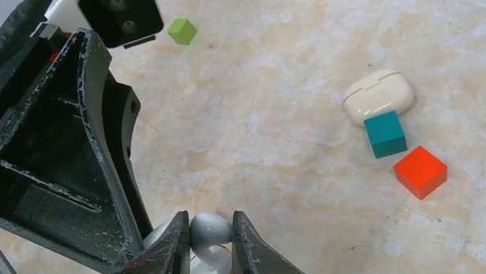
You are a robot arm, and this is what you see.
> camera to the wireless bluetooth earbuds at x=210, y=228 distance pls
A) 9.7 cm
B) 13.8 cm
B) 13.8 cm
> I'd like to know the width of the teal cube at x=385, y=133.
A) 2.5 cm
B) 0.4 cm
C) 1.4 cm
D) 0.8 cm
A) 2.5 cm
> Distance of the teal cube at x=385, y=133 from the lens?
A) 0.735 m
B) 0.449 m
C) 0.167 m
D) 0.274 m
D) 0.274 m
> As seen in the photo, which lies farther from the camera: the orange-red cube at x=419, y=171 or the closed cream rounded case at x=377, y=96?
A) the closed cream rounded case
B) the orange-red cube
A) the closed cream rounded case
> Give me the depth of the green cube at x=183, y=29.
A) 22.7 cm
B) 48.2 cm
B) 48.2 cm
